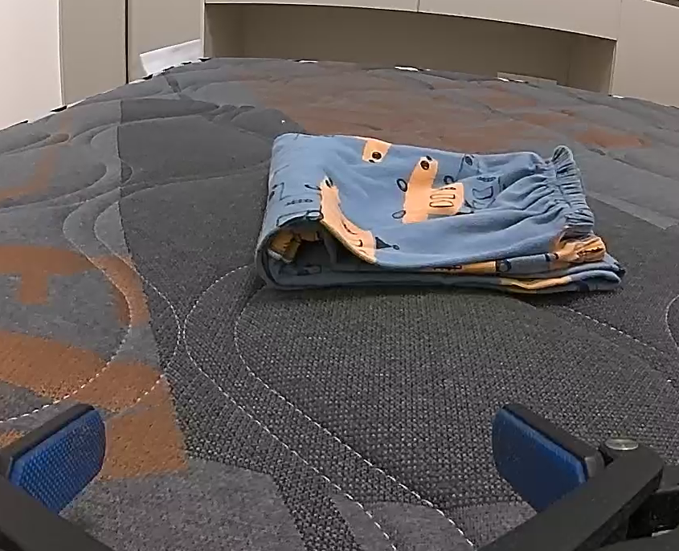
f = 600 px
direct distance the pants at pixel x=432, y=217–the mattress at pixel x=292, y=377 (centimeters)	15.8
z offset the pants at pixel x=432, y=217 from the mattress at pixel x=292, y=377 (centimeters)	11.5
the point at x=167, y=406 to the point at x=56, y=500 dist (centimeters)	11.0
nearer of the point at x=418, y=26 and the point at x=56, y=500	point at x=56, y=500
